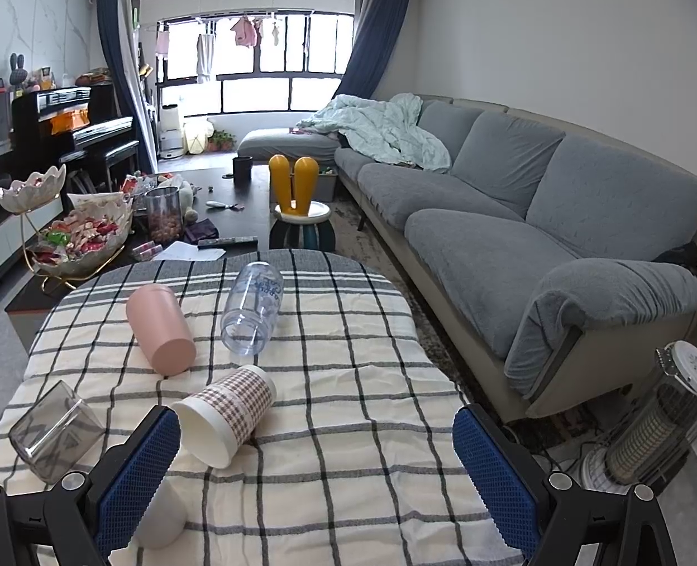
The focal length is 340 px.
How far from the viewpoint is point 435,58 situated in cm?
254.6

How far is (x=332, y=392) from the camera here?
0.361m

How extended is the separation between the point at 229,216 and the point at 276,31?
3.424 meters

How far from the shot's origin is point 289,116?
4340 mm

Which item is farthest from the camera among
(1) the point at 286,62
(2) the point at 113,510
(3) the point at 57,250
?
(1) the point at 286,62

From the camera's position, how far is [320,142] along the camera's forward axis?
2363 millimetres

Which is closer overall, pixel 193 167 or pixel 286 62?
pixel 193 167

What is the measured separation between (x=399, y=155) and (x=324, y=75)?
3.109m

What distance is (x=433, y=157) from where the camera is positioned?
1.940 meters

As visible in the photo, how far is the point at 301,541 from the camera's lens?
21.6 cm

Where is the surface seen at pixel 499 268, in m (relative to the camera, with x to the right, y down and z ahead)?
(0.391, -0.042, 0.833)

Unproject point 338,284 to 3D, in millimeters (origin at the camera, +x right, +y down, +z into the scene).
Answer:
(-16, 3, 545)

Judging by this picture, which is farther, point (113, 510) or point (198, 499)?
point (198, 499)

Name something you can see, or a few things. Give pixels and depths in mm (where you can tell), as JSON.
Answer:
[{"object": "plaid cup", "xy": [227, 414], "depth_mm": 254}, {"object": "pink cup", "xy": [161, 329], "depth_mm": 336}, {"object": "heater", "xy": [658, 425]}, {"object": "white cup", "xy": [162, 514], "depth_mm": 192}, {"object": "grey sofa", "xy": [534, 229], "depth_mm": 1223}]

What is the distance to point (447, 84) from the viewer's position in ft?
8.042

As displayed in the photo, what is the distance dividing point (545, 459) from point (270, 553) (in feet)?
2.901

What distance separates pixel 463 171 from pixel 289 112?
3380 mm

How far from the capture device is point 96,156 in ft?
6.388
